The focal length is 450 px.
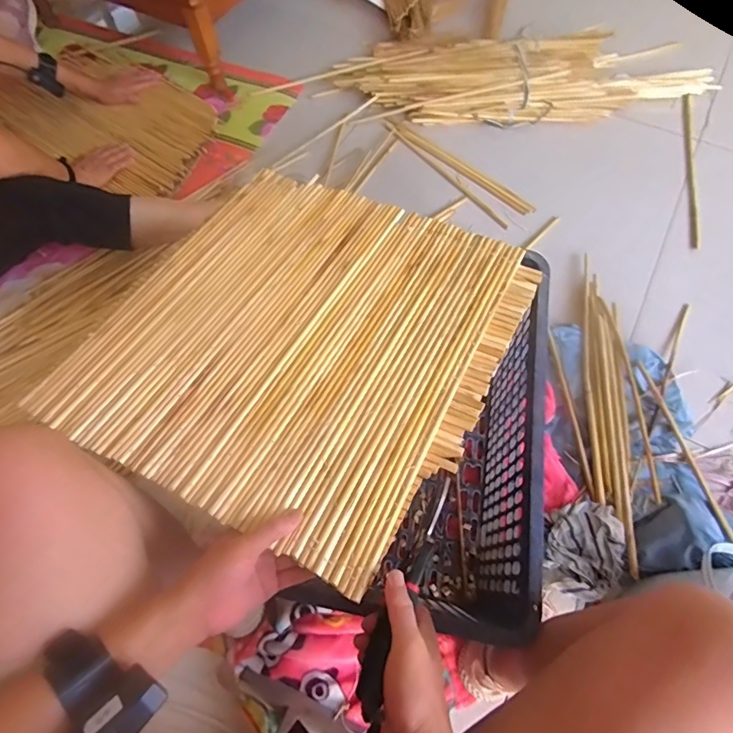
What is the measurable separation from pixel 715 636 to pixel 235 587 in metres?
0.349

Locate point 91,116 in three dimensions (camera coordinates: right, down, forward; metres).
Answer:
(-0.725, -0.658, 1.202)

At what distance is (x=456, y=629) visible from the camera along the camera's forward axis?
47.1cm

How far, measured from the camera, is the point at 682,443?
788mm

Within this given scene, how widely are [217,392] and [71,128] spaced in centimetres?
112.3

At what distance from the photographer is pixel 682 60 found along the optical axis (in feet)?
4.122

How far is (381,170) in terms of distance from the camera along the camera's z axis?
111.7 centimetres

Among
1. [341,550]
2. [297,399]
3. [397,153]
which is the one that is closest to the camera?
[341,550]

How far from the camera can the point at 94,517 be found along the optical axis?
15.45 inches

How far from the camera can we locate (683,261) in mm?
1013

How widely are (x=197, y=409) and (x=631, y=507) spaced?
2.211 ft

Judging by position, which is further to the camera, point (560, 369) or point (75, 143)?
point (75, 143)

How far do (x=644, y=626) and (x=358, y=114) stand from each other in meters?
1.249

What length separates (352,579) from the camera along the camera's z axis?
15.47 inches

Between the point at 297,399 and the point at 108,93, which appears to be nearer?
the point at 297,399

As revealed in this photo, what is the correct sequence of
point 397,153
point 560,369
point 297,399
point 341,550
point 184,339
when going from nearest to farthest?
point 341,550, point 297,399, point 184,339, point 560,369, point 397,153

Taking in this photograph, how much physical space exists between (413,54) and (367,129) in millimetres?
286

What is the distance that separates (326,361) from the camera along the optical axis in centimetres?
53.2

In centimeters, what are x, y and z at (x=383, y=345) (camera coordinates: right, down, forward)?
(2.0, -2.5, 54.4)

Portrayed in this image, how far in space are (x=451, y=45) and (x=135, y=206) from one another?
0.956 metres

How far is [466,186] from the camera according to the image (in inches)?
43.70

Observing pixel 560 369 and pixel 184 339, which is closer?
pixel 184 339

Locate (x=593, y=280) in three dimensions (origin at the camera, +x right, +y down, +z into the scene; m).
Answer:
(0.475, -0.179, 0.952)
